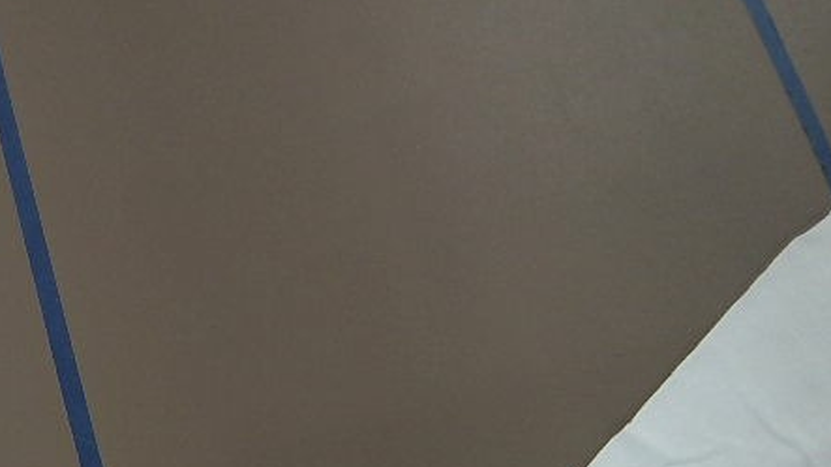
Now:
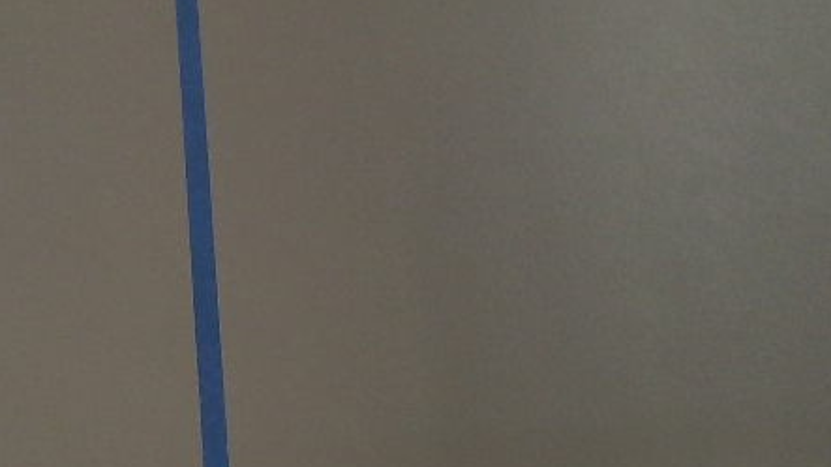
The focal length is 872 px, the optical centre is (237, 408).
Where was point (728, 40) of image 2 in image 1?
[467, 53]
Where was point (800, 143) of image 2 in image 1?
[539, 133]
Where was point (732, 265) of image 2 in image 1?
[498, 249]
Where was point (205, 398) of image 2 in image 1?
[82, 451]
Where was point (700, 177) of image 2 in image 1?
[461, 178]
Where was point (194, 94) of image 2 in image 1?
[22, 189]
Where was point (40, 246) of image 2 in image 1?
out of view
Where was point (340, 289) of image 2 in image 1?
[178, 335]
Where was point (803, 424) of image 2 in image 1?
[575, 371]
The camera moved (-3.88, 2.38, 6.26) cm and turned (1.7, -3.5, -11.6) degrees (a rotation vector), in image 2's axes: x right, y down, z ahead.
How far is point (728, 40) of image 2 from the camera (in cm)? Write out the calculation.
In image 1: (467, 53)
Lens distortion: small
Without the rotation = (467, 53) rotated by (-1.7, 3.5, 11.6) degrees = (587, 135)
Parallax in x = 587 − 728 = -141 px
Pixels from centre = 587 − 237 = 350 px
Depth = (focal length × move right − pixels from centre × move ahead) ÷ parallax = (872 × (-3.88) − 350 × 6.26) ÷ (-141) = (-3383.36 − 2191) ÷ (-141) = -5574.36 ÷ (-141) = 39.5 cm
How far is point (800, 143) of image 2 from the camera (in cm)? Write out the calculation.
In image 1: (539, 133)
Lens distortion: small
Without the rotation = (539, 133) rotated by (-1.7, 3.5, 11.6) degrees = (645, 227)
Parallax in x = 645 − 800 = -155 px
Pixels from centre = 645 − 237 = 408 px
Depth = (focal length × move right − pixels from centre × move ahead) ÷ parallax = (872 × (-3.88) − 408 × 6.26) ÷ (-155) = (-3383.36 − 2554.08) ÷ (-155) = -5937.44 ÷ (-155) = 38.3 cm
